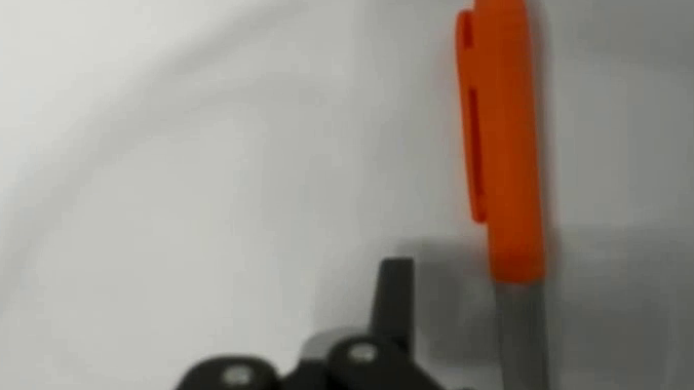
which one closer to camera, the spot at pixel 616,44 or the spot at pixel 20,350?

The spot at pixel 616,44.

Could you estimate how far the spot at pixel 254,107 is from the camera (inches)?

Approx. 6.4 in.

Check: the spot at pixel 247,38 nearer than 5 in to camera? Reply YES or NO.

NO.

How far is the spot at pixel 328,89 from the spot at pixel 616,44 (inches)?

Approx. 2.4 in.

